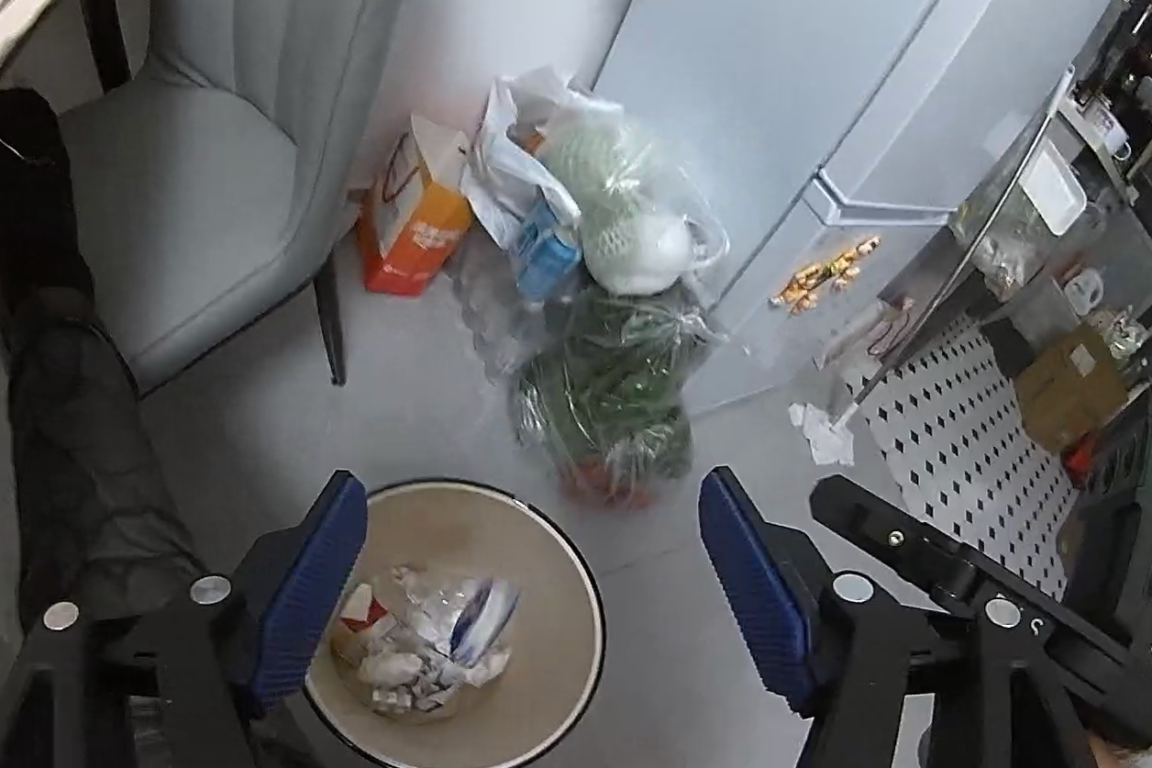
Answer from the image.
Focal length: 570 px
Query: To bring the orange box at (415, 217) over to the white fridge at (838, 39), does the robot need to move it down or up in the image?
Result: up
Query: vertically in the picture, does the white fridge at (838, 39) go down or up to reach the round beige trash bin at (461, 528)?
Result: down
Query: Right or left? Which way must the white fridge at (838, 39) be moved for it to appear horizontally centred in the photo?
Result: left
